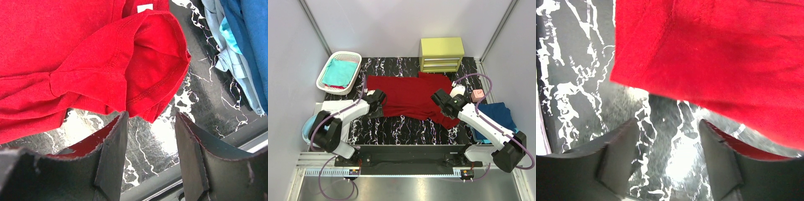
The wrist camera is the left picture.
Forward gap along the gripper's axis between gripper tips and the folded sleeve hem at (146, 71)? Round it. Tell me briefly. Approximately 4 inches.
